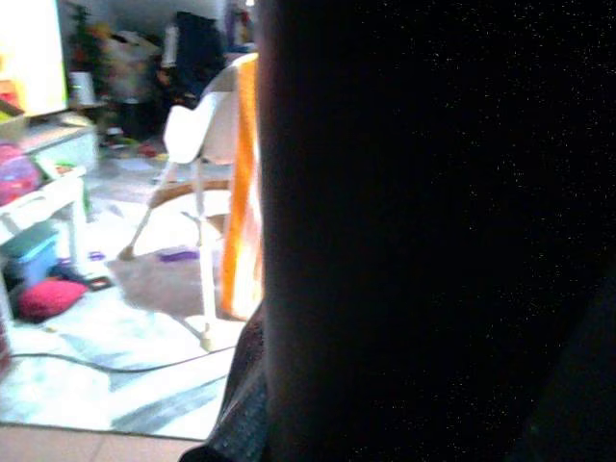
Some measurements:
Q: Need depth of the point at 202,388 from the camera. Answer in inches. Answer in JSON.
A: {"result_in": 40.7}
Q: Need depth of the point at 97,374 from the camera. Answer in inches. Answer in JSON.
A: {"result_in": 40.4}
Q: Need depth of the point at 284,183 from the camera. Answer in inches. Answer in JSON.
A: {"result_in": 2.2}
Q: Need depth of the point at 33,173 from the camera. Answer in inches. Answer in JSON.
A: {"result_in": 41.9}
Q: Need depth of the point at 360,172 from the camera. Answer in inches. Answer in JSON.
A: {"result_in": 2.0}
Q: Need depth of the point at 61,422 from the camera. Answer in inches. Answer in JSON.
A: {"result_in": 35.4}
Q: Less than 20 inches from the camera: is that where the point at 135,360 is? Answer in JSON.
A: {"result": false}
